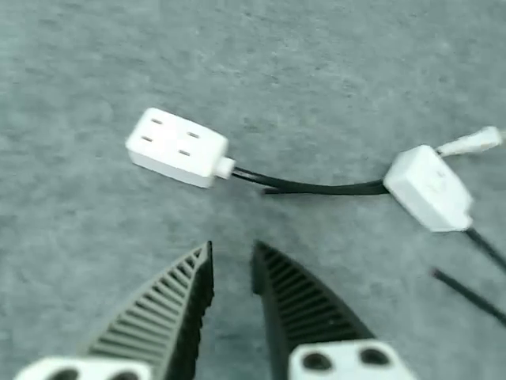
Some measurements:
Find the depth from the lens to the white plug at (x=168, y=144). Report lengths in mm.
192 millimeters from the camera.
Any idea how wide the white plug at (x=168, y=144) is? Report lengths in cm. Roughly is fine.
About 3 centimeters.
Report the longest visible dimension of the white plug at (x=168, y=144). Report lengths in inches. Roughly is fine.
About 2 inches, I think.
